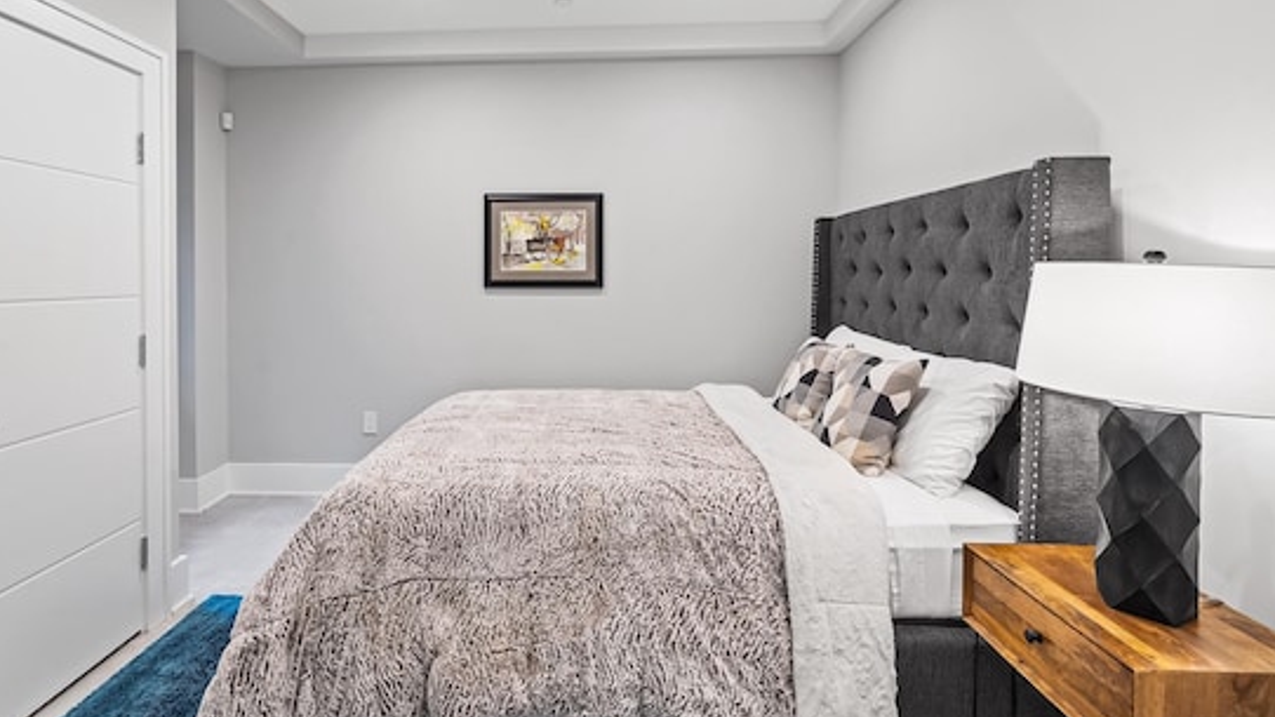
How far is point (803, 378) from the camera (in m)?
2.455
